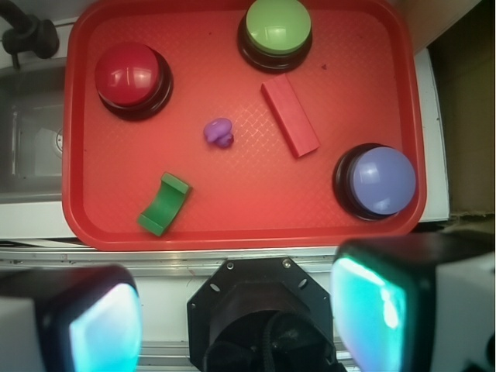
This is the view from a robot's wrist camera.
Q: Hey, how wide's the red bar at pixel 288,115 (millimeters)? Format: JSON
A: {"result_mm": 31}
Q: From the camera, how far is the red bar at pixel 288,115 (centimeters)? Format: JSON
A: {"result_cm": 28.1}
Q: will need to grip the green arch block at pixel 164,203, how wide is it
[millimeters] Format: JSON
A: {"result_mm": 29}
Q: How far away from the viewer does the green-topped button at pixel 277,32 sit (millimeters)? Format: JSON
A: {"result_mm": 264}
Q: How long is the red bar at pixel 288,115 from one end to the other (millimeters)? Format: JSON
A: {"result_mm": 91}
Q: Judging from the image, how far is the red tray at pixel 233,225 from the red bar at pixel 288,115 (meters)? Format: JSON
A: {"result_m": 0.136}
